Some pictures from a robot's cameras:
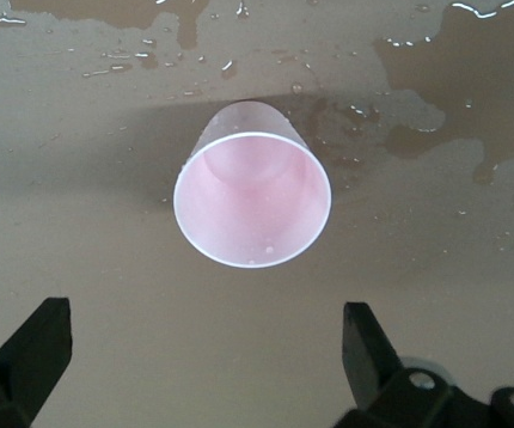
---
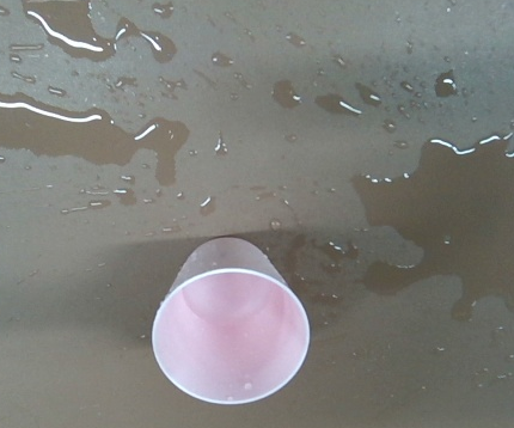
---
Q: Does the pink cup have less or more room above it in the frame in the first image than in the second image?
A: less
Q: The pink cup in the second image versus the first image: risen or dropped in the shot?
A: dropped
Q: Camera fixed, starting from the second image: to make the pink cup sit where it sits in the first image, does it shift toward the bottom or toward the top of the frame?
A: toward the top
